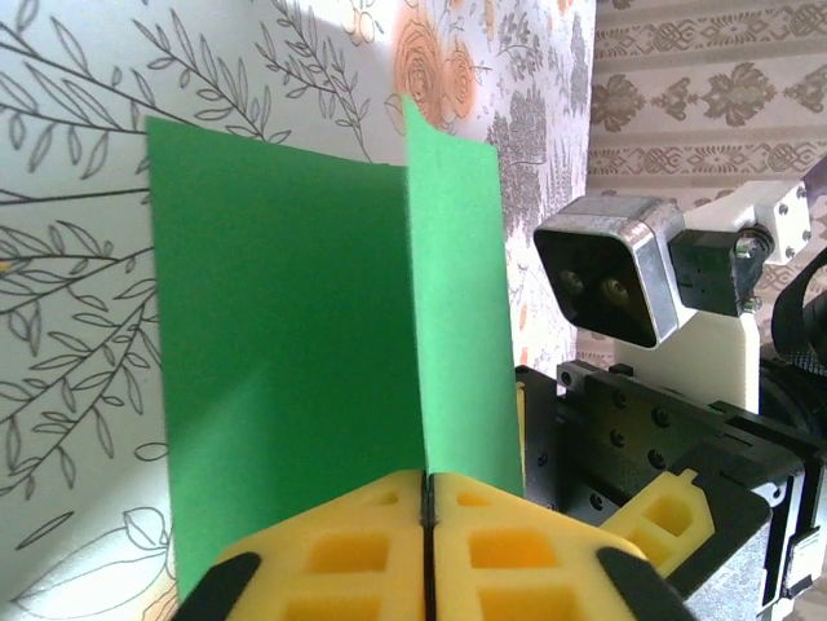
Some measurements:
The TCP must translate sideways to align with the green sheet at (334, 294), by 0.023 m left.
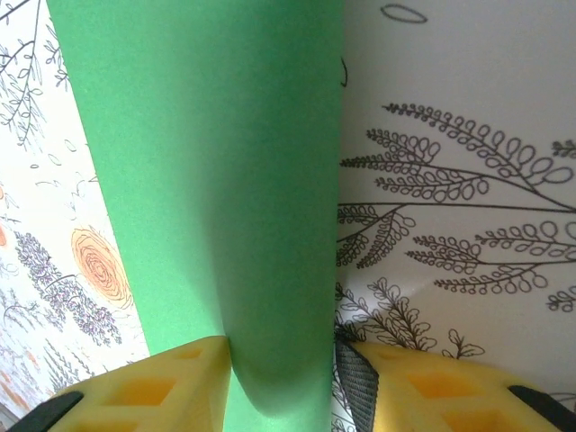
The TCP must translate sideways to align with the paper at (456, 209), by 0.028 m right.
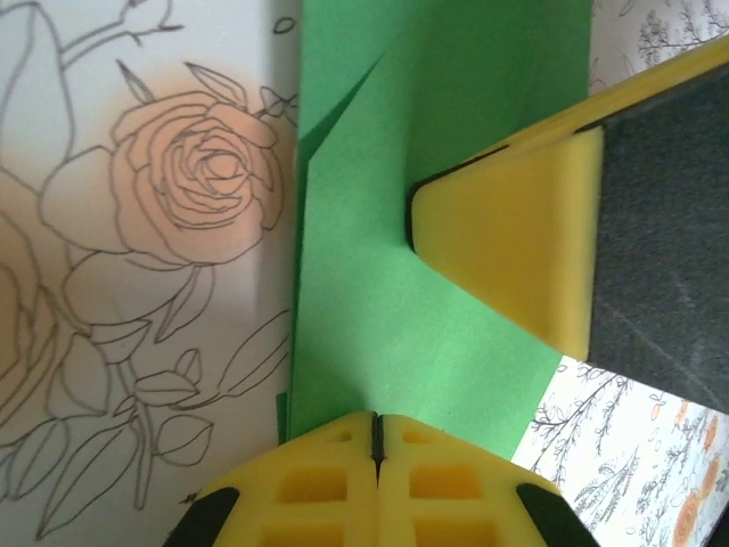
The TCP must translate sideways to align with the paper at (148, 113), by 0.033 m left.
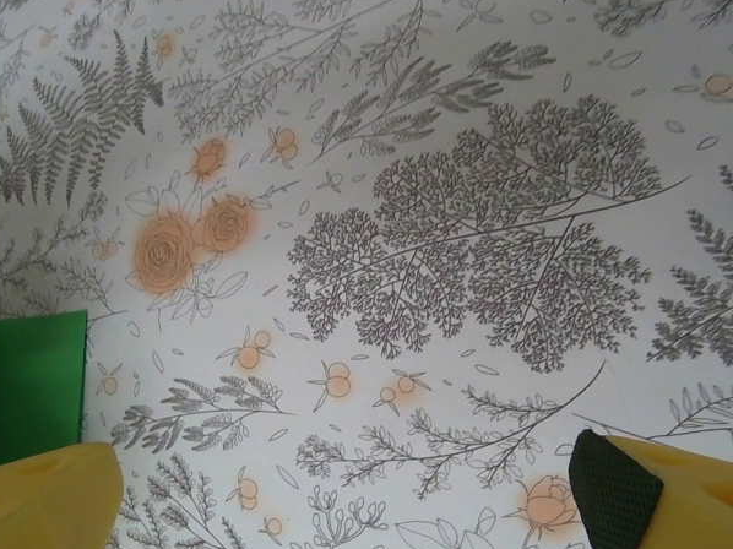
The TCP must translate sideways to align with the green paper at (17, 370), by 0.198 m left.
